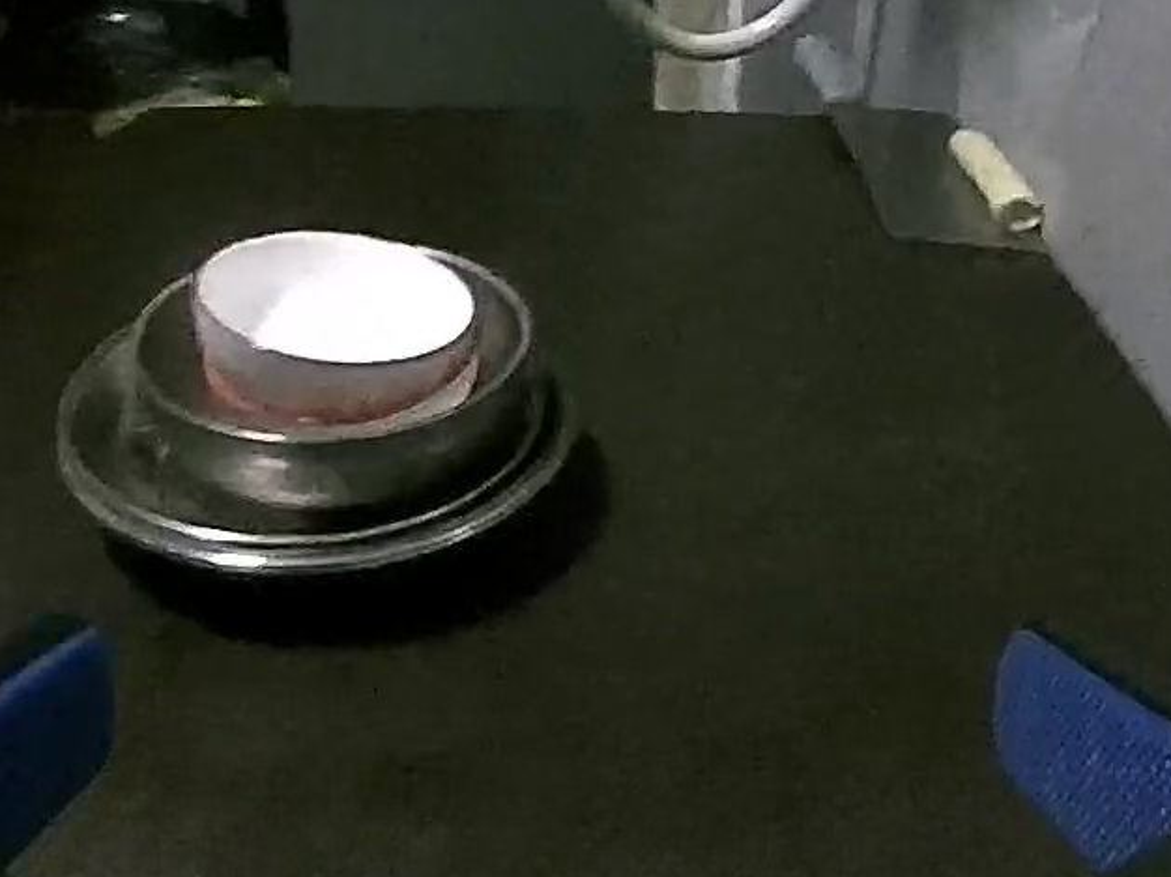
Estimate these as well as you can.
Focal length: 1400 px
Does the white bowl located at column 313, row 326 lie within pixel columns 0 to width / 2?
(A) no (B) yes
B
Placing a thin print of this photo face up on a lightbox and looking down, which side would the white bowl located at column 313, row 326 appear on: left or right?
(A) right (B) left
B
